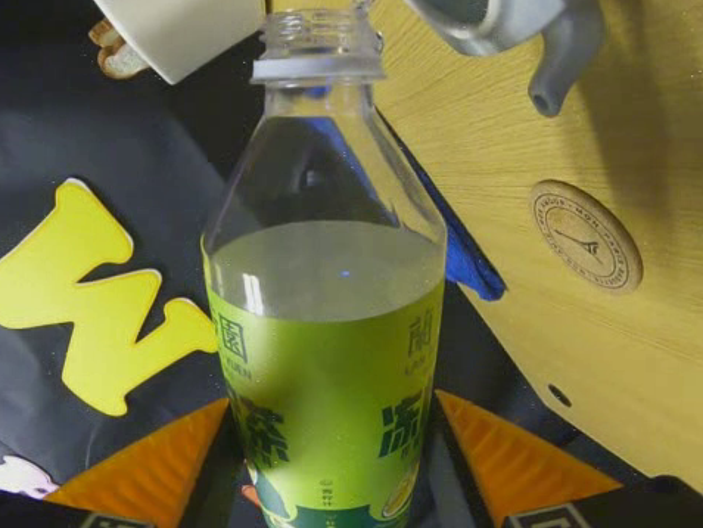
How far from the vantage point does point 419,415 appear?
122 mm

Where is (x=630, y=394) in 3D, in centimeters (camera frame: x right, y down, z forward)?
(26.5, 15.0, 38.0)

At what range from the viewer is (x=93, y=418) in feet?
2.137

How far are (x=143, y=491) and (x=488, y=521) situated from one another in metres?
0.075

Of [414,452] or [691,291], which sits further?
[691,291]

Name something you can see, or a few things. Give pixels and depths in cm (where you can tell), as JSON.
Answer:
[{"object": "green-labelled water bottle", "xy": [327, 314]}, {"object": "round coaster", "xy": [585, 236], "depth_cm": 27.4}]

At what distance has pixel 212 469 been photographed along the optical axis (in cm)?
10.4

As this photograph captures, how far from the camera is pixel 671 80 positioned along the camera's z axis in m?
0.133

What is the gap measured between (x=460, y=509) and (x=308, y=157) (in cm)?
9.6

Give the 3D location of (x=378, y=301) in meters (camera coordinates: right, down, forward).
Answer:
(0.005, 0.009, 0.095)

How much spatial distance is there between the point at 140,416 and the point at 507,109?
2.317 feet

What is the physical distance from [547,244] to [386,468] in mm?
264

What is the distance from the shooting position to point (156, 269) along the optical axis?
596mm

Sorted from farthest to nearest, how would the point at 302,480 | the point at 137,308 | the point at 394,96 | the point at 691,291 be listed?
the point at 137,308, the point at 394,96, the point at 691,291, the point at 302,480

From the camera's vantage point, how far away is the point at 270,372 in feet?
0.332

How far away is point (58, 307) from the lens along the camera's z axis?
1.933ft

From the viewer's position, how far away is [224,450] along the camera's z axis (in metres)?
0.120

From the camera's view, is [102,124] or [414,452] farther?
[102,124]
